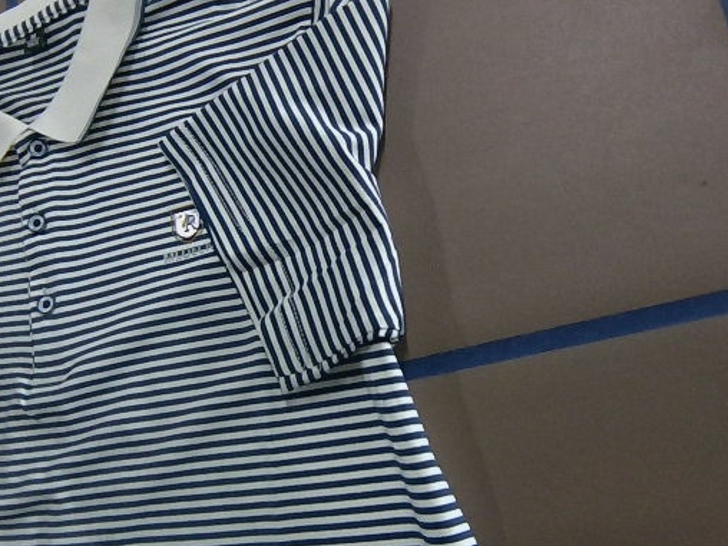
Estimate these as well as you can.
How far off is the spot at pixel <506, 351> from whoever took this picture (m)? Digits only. 0.302
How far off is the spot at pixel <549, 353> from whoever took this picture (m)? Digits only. 0.295
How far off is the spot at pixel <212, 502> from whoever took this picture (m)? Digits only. 0.325
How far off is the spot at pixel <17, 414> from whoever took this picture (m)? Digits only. 0.370
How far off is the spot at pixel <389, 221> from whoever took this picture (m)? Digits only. 0.333
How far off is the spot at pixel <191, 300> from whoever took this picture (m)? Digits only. 0.350
